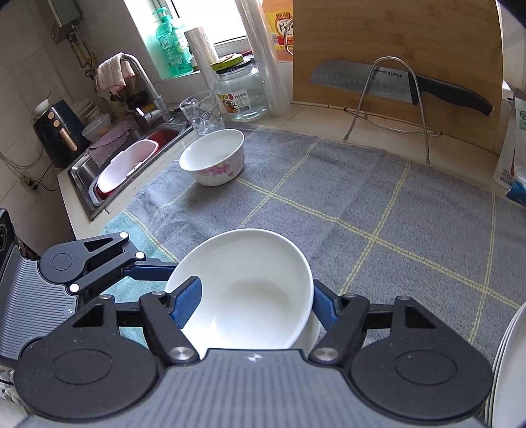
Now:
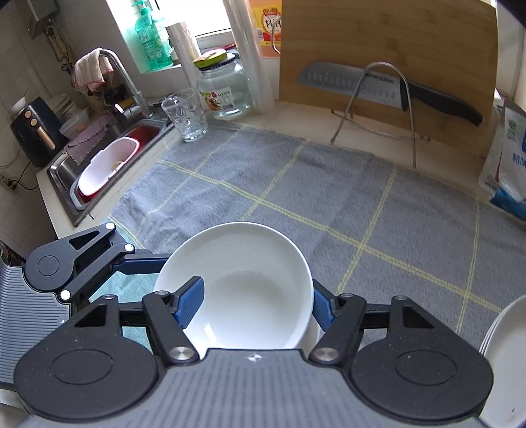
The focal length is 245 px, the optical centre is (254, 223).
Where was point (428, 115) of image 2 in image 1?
[438, 108]
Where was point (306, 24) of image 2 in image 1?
[316, 25]
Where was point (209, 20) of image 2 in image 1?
[227, 28]
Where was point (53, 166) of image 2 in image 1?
[74, 167]
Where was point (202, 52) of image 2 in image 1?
[220, 56]
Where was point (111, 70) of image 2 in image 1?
[132, 74]
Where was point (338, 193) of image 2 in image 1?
[349, 187]
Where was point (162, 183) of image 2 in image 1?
[177, 179]
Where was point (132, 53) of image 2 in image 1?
[153, 60]
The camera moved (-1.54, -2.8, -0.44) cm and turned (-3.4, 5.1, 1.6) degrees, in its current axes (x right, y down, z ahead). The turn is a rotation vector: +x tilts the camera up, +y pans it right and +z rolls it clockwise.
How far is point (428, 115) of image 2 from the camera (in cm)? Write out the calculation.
In image 1: (438, 108)
Lens distortion: too large to triangulate
Estimated depth: about 24.7 cm
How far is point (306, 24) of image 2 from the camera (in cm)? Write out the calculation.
In image 1: (316, 25)
Lens distortion: too large to triangulate
Estimated depth: about 28.4 cm
